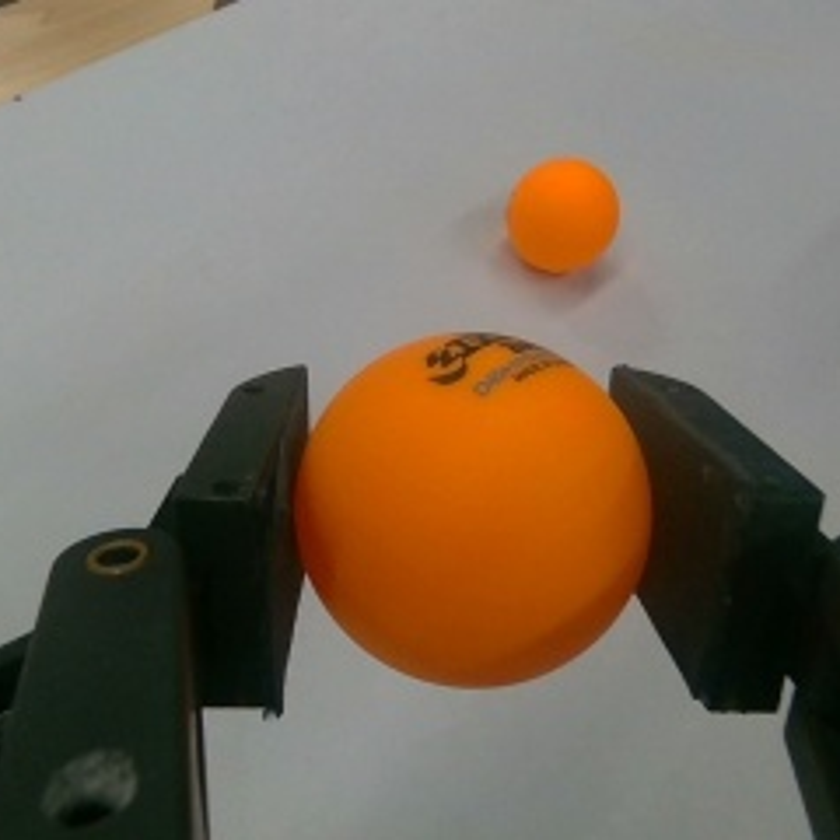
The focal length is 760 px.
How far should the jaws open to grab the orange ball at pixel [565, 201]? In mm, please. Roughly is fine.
38
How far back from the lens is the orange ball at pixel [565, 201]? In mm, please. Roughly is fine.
262
